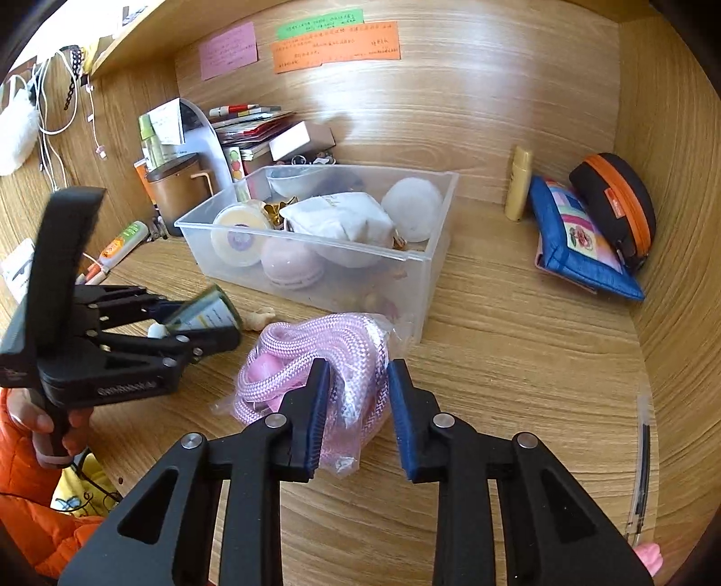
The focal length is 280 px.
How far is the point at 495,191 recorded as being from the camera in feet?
1.157

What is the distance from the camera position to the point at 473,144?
1.049 feet

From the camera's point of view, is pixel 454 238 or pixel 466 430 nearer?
pixel 466 430

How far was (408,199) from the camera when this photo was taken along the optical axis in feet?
0.863

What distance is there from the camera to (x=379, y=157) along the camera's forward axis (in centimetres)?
38.8

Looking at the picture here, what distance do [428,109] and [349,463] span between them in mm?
405

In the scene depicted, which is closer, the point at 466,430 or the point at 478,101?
the point at 466,430

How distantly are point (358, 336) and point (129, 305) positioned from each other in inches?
6.87

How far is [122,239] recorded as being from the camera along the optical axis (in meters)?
0.354

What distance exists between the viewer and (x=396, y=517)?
117 mm

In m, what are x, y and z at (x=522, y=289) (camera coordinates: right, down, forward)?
(0.160, -0.010, 0.235)

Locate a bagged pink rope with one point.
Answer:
(349, 360)

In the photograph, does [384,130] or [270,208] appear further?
[384,130]

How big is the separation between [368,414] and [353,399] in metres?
0.011

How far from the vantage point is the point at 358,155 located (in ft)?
1.300

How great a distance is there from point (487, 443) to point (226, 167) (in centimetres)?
43.7

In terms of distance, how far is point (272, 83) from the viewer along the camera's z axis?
0.346 metres

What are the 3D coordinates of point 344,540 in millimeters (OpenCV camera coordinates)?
(-6, 129, 109)

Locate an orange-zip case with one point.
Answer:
(618, 203)
